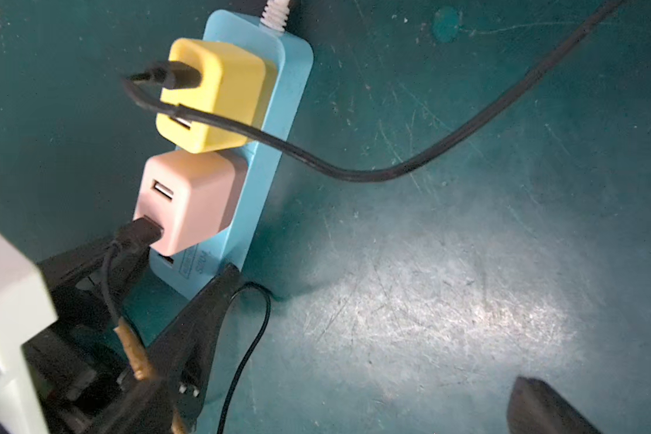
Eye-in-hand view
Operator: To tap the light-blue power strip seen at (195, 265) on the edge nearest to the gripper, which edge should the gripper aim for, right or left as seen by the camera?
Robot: right
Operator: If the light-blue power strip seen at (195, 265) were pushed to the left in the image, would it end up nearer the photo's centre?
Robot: no
